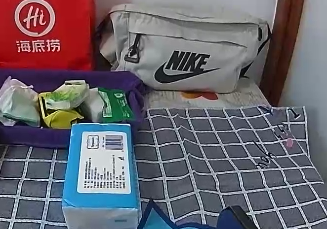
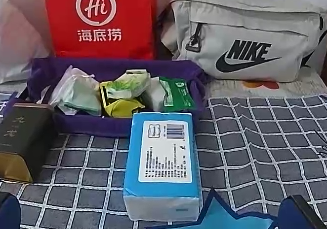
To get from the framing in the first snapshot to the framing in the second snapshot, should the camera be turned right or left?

Left

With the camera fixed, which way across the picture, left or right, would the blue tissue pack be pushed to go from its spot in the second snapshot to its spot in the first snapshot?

Left

